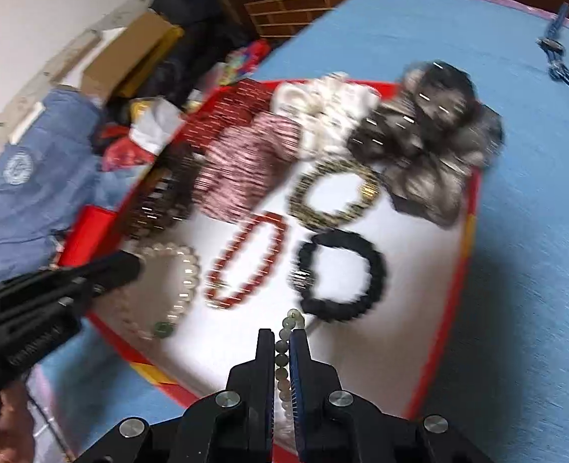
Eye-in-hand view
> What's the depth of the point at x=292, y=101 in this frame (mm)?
226
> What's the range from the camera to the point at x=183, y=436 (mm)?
59
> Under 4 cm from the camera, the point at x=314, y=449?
no
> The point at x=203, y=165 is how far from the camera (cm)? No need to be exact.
22
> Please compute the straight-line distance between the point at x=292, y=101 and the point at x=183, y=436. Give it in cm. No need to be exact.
23
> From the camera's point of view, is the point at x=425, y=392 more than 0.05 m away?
yes
